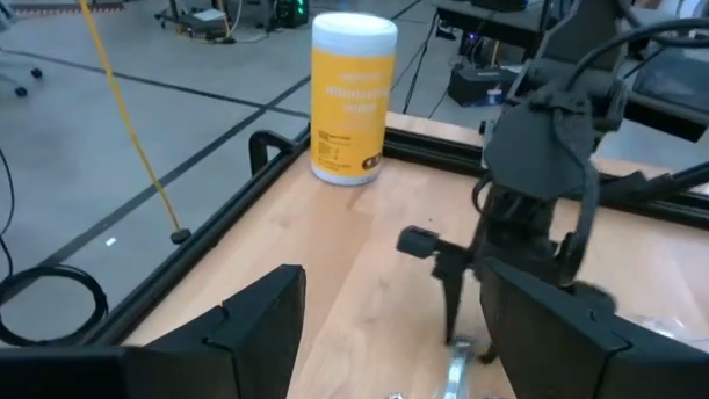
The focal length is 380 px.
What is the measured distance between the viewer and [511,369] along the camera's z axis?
87 mm

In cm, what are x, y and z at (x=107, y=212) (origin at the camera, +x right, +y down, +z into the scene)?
(-116.2, 6.3, 175.7)

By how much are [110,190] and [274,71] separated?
1.917m

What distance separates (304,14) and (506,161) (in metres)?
4.877

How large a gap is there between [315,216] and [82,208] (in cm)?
178.0

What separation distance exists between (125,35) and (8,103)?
67.94 inches

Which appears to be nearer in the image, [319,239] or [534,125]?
[534,125]

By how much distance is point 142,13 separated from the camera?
4.668m

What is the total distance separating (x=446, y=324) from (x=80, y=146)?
256.2 centimetres

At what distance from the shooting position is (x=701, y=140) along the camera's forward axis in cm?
72.1

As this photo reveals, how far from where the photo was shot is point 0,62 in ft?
10.259

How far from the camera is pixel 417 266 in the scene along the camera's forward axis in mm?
431

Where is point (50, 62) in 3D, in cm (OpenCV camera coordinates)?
(-260.3, -117.7, 321.5)

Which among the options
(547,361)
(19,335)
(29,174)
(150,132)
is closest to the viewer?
(547,361)

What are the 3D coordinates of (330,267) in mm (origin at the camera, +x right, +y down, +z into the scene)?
(-27, 76, 421)

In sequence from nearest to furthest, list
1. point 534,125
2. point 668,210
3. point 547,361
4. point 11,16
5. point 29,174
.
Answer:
1. point 547,361
2. point 534,125
3. point 668,210
4. point 29,174
5. point 11,16

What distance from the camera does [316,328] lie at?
35.7 cm

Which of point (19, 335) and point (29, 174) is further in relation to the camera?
point (29, 174)

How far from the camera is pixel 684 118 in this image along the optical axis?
0.713m

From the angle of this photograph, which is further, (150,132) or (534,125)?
(150,132)

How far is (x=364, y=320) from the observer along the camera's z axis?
0.367 m

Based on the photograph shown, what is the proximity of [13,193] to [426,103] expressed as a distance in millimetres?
2670

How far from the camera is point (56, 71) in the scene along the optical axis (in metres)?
3.066
